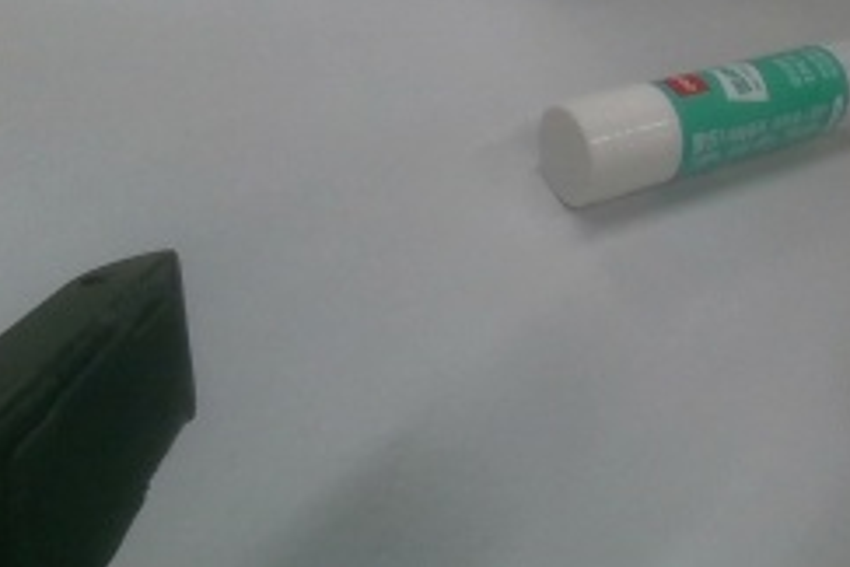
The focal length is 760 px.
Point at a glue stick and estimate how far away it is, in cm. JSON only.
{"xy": [634, 138], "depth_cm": 17.8}
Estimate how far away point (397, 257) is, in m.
0.177
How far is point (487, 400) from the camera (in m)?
0.156
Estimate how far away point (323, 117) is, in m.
0.204
